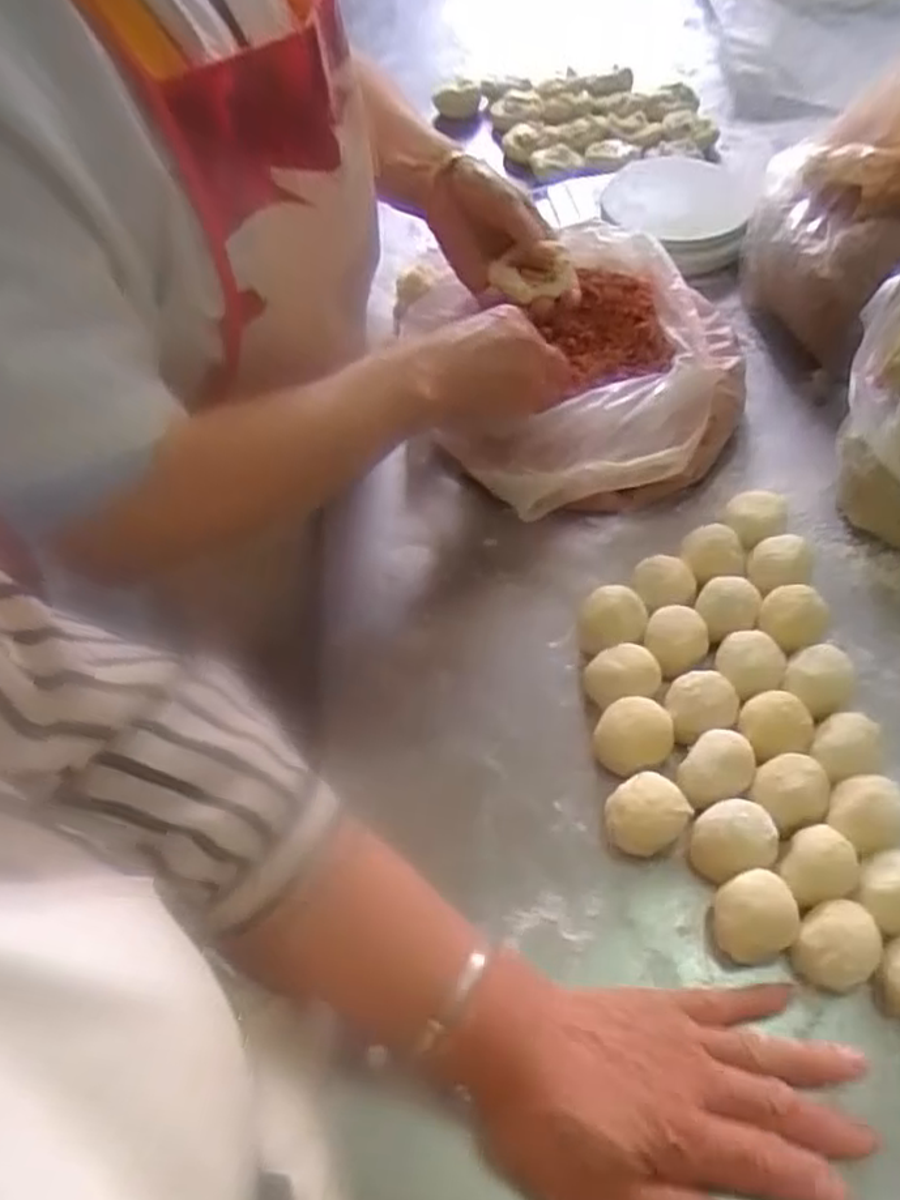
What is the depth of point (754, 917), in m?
0.426
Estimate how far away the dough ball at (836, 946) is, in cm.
43.5
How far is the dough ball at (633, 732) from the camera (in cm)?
49.8
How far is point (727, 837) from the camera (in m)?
0.450
